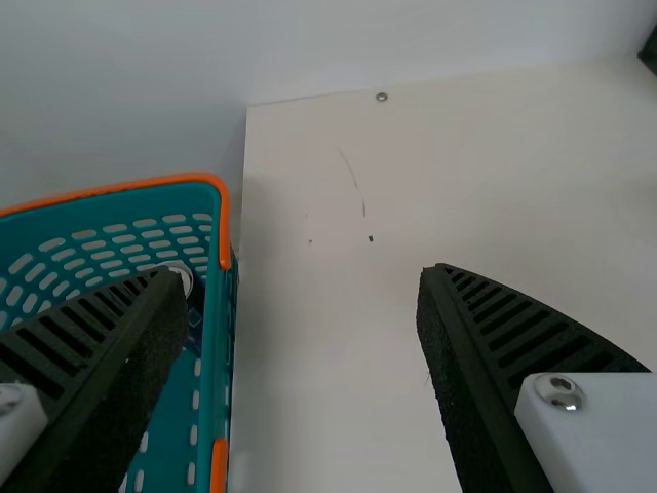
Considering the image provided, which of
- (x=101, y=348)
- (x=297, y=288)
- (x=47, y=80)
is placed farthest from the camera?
(x=47, y=80)

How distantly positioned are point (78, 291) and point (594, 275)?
555 millimetres

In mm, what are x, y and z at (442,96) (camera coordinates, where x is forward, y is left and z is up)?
(485, -139, 175)

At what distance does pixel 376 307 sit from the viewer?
34.7 centimetres

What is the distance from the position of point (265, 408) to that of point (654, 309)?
1.052 feet

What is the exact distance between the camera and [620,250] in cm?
35.0

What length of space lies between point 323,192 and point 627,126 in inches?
13.15

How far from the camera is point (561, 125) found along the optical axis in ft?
1.43

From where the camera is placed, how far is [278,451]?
294 mm

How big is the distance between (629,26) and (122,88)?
60.3 cm

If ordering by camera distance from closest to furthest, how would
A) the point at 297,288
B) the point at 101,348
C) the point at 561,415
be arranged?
1. the point at 561,415
2. the point at 101,348
3. the point at 297,288

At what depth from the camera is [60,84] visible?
47.1cm

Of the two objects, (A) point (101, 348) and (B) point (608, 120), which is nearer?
(A) point (101, 348)

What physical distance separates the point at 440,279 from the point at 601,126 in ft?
1.43

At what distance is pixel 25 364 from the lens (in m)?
0.08

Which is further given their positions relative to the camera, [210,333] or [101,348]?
[210,333]

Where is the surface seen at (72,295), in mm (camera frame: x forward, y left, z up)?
(480, 310, -67)

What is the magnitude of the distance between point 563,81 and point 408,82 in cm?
18.3

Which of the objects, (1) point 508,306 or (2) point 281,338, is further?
(2) point 281,338

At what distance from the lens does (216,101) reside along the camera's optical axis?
50.6 centimetres

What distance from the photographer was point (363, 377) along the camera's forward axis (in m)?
0.32

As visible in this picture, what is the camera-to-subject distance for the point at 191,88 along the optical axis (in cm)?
48.9

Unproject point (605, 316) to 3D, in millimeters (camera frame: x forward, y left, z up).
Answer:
(320, -223, -62)
